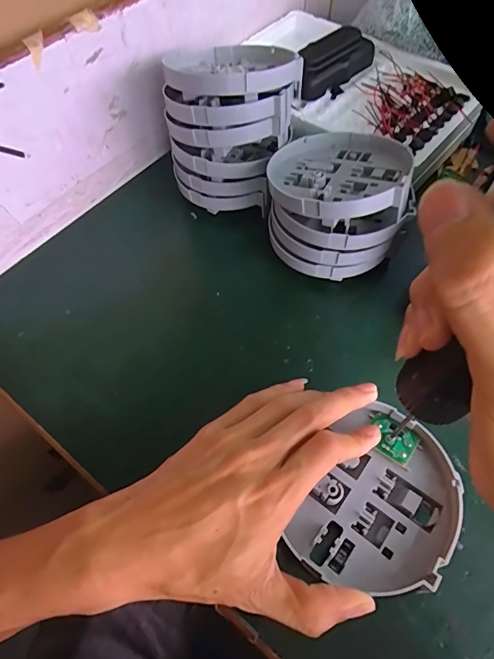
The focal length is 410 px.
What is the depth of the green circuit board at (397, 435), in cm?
25.4
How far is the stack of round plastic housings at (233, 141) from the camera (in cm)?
35.1
